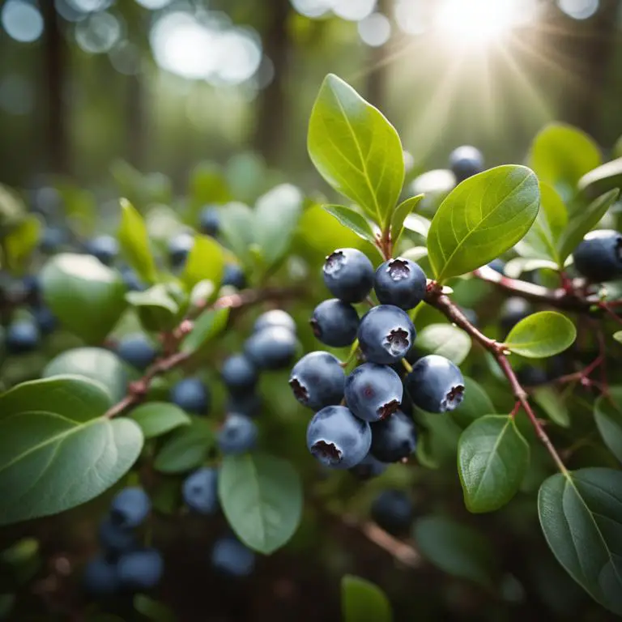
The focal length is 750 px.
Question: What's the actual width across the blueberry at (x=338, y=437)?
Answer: 12 mm.

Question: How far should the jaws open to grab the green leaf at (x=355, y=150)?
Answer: 18 mm.

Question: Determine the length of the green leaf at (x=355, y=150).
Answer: 32 mm.

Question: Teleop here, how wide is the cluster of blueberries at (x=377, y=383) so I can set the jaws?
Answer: 32 mm.

